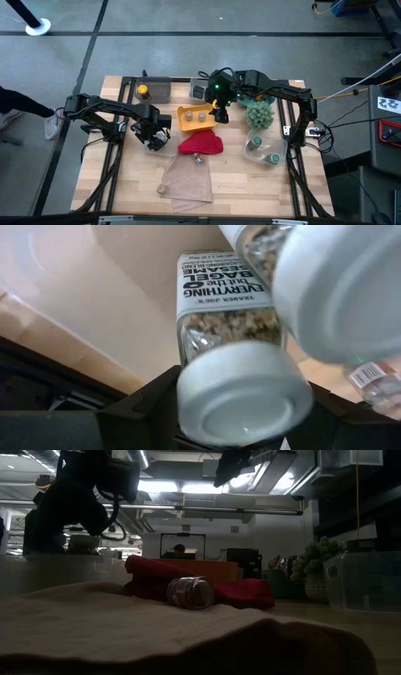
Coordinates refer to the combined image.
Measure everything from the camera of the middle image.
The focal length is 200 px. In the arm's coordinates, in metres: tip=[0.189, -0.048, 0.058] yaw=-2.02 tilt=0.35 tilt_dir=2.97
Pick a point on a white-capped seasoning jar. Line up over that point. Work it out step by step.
White-capped seasoning jar: pixel (240, 360)
Going straight down, the gripper lands at: (206, 307)
Gap right in the picture ≈ -0.002 m
Gap up in the picture ≈ 0.043 m (measured parallel to the ground, though from here the point appears below the landing spot)
Picture right, in the arm's axes = (cos(yaw), sin(yaw)) = (cos(-2.02), sin(-2.02)) = (-0.434, -0.901)
Picture up, in the arm's axes = (-sin(yaw), cos(yaw)) = (0.901, -0.434)
Move = gap right * picture right + gap up * picture up = -0.002 * (-0.434, -0.901) + 0.043 * (0.901, -0.434) = (0.040, -0.017) m
Goal = tip + move = (0.189, -0.048) + (0.040, -0.017) = (0.229, -0.065) m
Length of the move = sqrt(0.040^2 + (-0.017)^2) = 0.043 m
Lined up to begin with (within 0.02 m)? 0.043 >= 0.02, so no
